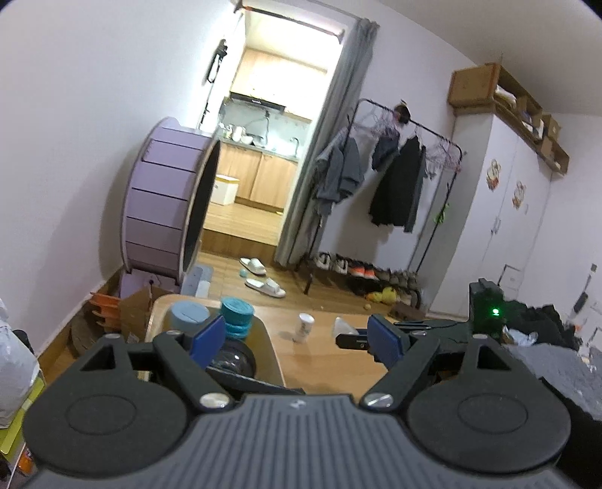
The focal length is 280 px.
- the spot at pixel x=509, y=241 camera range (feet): 7
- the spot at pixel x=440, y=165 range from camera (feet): 7
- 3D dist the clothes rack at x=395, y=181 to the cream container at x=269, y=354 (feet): 6
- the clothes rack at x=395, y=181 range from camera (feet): 6
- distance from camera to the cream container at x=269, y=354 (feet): 1
